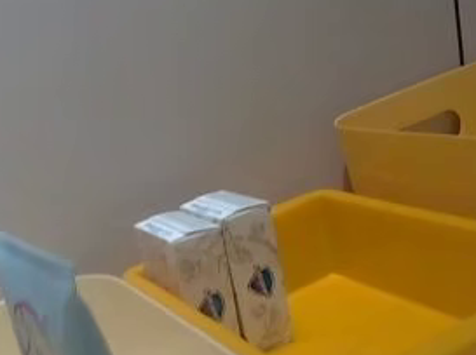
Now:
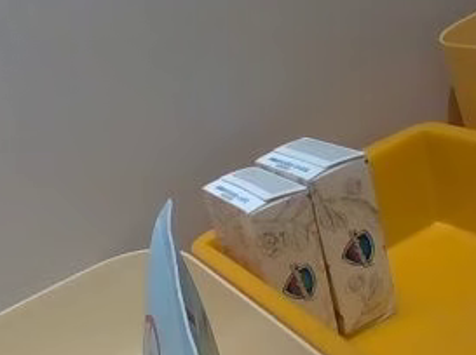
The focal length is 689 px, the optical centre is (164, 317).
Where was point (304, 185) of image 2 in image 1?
[217, 223]
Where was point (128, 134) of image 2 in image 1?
[73, 176]
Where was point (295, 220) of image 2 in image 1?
[209, 251]
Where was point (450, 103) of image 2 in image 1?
[344, 178]
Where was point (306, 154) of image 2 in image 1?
[220, 201]
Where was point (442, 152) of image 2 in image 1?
[335, 213]
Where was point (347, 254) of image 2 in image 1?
[252, 285]
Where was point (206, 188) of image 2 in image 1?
[137, 225]
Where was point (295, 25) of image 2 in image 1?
[218, 100]
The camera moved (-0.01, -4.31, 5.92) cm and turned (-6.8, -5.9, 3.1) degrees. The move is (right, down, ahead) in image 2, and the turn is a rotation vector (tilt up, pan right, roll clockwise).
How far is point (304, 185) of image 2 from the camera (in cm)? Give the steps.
Same point in image 1: (217, 223)
Lens distortion: small
Corrected for the turn = (217, 223) rotated by (6.8, 5.9, -3.1) degrees = (284, 131)
Parallax in y = 131 - 185 = -54 px
Pixels from centre = 131 - 317 = -186 px
Depth = (focal length * move down - pixels from centre * move ahead) / parallax = (689 * (-4.31) - (-186) * 5.92) / (-54) = (-2969.59 - (-1101.12)) / (-54) = -1868.47 / (-54) = 34.6 cm
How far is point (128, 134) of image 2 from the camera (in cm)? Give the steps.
Same point in image 1: (73, 176)
Lens distortion: small
Corrected for the turn = (73, 176) rotated by (6.8, 5.9, -3.1) degrees = (133, 93)
Parallax in y = 93 - 134 = -41 px
Pixels from centre = 93 - 317 = -224 px
Depth = (focal length * move down - pixels from centre * move ahead) / parallax = (689 * (-4.31) - (-224) * 5.92) / (-41) = (-2969.59 - (-1326.08)) / (-41) = -1643.51 / (-41) = 40.1 cm
